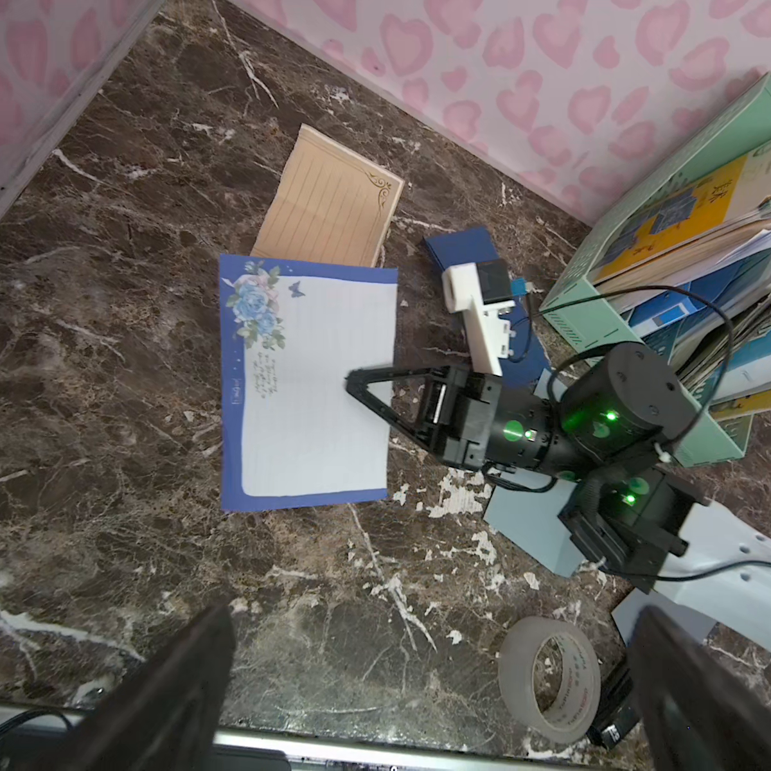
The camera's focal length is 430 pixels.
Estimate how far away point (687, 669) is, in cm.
7.8
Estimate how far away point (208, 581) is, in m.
0.367
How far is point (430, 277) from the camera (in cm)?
55.9
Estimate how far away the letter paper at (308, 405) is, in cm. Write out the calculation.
Actual span ≈ 17.1 cm
Opposite edges: (308, 262), (308, 505)
Span in pixels = 505 − 262 = 243 px
Depth = focal length × actual span ÷ span in pixels = 430 × 17.1 ÷ 243 = 30.3 cm
